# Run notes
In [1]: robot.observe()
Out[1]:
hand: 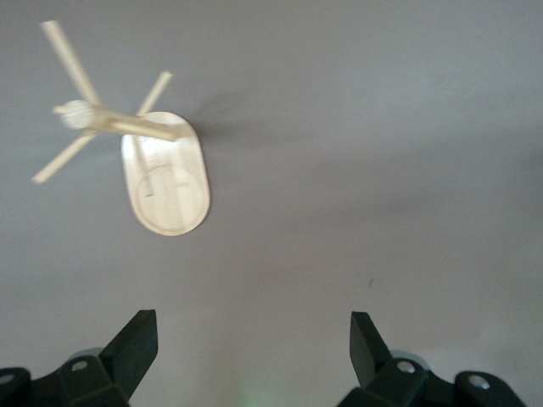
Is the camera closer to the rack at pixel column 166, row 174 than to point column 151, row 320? No.
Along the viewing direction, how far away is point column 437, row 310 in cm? Close to 69.1 centimetres.
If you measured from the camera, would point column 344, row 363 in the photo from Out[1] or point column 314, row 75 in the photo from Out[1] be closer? Point column 314, row 75 in the photo from Out[1] is nearer.
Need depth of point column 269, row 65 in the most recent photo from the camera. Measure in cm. I'd estimate 57.7 centimetres.
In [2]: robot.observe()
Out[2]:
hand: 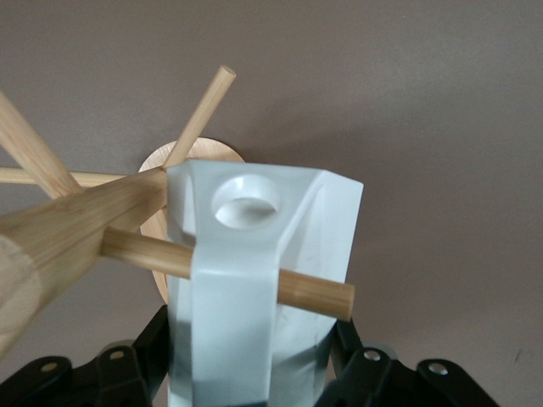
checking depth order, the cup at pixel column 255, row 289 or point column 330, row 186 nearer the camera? I'd say the cup at pixel column 255, row 289.
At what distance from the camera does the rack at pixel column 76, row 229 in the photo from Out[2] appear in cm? The rack at pixel column 76, row 229 in the photo from Out[2] sits about 8.9 centimetres away.
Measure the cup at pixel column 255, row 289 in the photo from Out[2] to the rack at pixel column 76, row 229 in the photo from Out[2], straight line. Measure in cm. 5.1 centimetres
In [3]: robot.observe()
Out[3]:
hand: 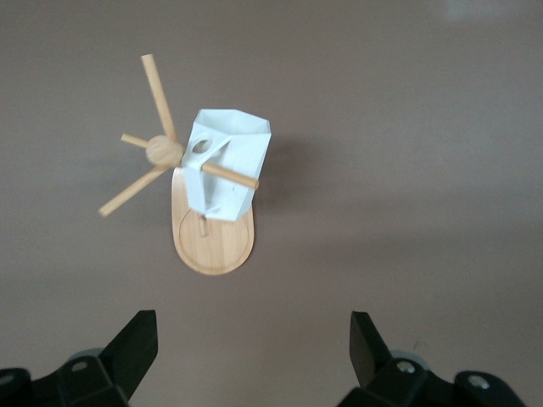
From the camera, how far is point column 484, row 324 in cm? Point column 484, row 324 sits about 60.9 centimetres away.
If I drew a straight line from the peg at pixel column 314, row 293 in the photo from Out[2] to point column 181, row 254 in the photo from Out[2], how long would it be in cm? 4.0 centimetres
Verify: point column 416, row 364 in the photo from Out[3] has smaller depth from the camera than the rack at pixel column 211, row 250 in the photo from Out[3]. Yes.
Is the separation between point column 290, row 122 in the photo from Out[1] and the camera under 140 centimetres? Yes.
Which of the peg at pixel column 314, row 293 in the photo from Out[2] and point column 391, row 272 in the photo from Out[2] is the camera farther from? Point column 391, row 272 in the photo from Out[2] is the more distant one.
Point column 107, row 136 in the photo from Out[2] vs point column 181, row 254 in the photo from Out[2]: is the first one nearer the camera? No.
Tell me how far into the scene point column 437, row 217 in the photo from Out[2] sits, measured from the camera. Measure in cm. Roughly 39.5 centimetres from the viewpoint.
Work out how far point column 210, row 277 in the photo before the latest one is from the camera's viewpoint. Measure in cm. 8.8 centimetres or so.
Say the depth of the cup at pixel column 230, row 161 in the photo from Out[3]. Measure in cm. Roughly 30.7 centimetres.
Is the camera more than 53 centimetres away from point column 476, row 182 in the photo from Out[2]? No.
